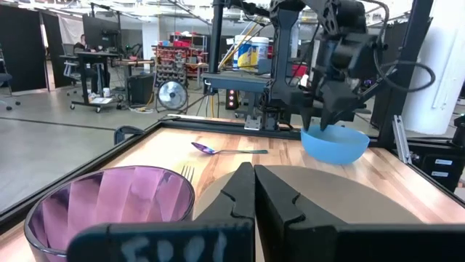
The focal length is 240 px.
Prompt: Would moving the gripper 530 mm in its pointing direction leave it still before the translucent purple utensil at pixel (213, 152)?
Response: No

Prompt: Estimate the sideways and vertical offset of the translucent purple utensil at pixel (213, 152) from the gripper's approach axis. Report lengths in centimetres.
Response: Left 5.6 cm / down 15.8 cm

